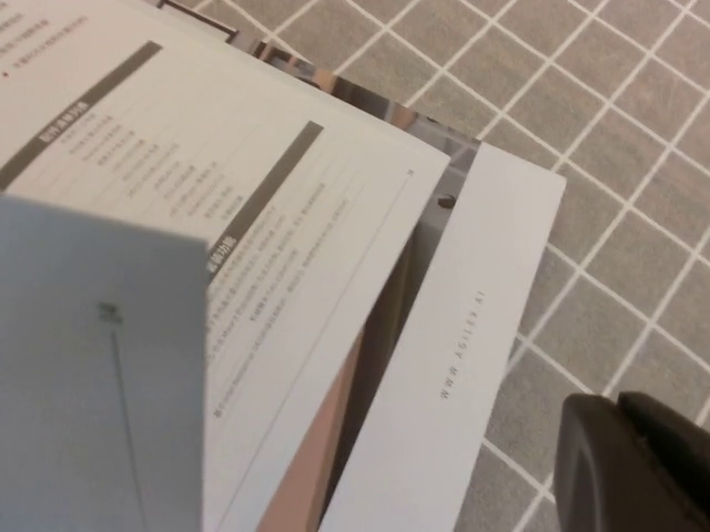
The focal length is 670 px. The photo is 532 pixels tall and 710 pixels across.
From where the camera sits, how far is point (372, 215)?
0.298 meters

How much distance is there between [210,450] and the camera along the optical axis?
24.4 cm

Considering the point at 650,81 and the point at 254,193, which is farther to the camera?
the point at 650,81

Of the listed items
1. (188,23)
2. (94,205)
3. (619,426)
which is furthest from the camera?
(188,23)

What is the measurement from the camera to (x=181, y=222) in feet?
0.899

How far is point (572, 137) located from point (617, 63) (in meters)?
0.064

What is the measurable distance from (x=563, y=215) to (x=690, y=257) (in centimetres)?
6.6

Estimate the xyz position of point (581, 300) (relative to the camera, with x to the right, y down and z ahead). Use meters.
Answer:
(0.109, 0.012, 0.317)

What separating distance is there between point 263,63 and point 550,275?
17.9 cm

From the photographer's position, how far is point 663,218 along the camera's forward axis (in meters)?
0.343

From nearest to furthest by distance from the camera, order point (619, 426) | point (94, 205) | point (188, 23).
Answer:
1. point (619, 426)
2. point (94, 205)
3. point (188, 23)

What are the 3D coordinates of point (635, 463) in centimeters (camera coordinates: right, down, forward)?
(3.6, 2.4, 8.6)

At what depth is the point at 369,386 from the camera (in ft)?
0.889

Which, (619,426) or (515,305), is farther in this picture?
(515,305)

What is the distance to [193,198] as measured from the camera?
0.924ft

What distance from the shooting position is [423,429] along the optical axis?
268 millimetres

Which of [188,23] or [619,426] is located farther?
[188,23]

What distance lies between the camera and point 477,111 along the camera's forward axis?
1.174 feet

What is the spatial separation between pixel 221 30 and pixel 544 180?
18.4cm

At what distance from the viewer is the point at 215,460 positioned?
0.243 m

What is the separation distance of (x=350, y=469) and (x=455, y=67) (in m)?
0.227

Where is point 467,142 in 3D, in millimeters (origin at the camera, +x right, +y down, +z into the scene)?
(59, -67, 340)

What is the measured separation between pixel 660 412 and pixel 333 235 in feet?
0.645
